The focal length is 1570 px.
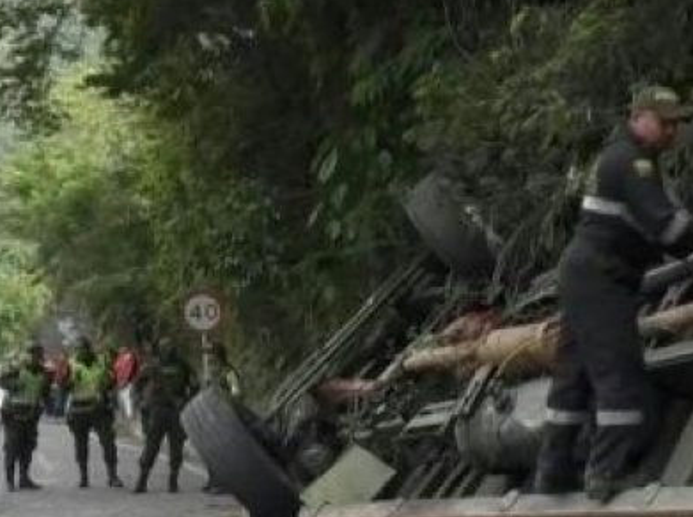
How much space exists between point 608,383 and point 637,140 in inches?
35.6

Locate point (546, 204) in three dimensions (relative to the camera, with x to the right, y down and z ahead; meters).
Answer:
(1.08, -0.29, 8.50)

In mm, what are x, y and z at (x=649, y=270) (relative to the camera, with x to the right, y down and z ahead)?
(1219, 46, 6311)

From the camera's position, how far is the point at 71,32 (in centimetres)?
2125

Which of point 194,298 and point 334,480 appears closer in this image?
point 334,480

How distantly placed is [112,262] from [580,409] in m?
28.0

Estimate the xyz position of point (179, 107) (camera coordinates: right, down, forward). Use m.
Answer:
(-1.82, -1.65, 17.35)

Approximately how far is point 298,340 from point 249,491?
33.0 ft

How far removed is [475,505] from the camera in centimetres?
630

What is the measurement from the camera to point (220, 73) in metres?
15.5

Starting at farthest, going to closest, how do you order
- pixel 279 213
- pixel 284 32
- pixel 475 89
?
1. pixel 279 213
2. pixel 284 32
3. pixel 475 89

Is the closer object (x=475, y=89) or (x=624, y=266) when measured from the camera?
(x=624, y=266)

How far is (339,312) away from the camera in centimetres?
1444

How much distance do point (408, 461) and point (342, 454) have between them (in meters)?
0.40

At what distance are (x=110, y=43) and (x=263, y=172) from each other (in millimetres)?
3231

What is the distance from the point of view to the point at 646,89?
19.6ft

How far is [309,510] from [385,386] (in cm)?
112

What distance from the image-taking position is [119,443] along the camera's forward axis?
26.3m

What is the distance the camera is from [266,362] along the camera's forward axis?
20.6 m

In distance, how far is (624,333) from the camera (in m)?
5.84

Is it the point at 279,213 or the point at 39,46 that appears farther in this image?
the point at 39,46

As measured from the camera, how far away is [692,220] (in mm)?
5708

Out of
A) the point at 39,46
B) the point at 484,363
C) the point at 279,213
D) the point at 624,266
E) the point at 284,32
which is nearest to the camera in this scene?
the point at 624,266
